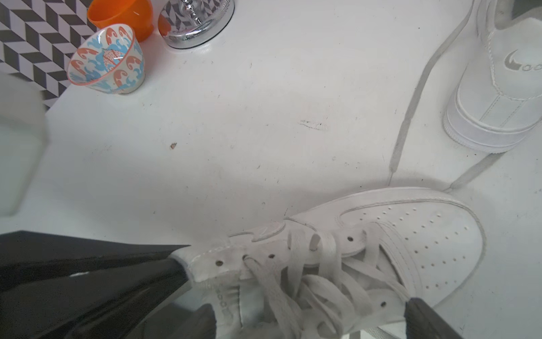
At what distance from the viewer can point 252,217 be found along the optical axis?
25.3cm

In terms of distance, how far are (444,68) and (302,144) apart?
19.5cm

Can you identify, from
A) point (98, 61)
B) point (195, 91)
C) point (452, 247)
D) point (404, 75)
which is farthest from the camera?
point (98, 61)

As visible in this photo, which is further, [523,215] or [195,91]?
[195,91]

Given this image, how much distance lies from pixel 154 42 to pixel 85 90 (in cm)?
14.9

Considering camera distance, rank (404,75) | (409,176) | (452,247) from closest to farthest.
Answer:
(452,247)
(409,176)
(404,75)

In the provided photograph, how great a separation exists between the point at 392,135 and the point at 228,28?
13.27 inches

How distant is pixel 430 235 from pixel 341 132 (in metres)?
0.148

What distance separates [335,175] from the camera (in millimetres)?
248

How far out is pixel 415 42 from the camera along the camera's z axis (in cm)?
29.8

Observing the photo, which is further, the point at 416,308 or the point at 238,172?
the point at 238,172

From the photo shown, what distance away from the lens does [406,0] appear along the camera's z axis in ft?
1.107

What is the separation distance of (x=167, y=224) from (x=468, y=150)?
13.53 inches

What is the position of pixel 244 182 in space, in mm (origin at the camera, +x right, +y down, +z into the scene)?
(-30, 16, 276)

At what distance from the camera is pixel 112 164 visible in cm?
35.3

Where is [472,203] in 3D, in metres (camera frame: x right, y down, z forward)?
(0.192, 0.030, 0.196)

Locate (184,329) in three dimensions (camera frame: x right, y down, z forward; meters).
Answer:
(-0.029, 0.051, 0.077)

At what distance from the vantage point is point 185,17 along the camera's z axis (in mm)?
443

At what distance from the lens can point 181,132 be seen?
0.343m

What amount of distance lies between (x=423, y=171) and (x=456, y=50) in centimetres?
17.1

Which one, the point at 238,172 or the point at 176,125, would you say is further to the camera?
the point at 176,125

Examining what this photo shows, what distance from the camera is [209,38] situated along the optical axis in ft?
1.388

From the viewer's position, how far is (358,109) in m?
0.276
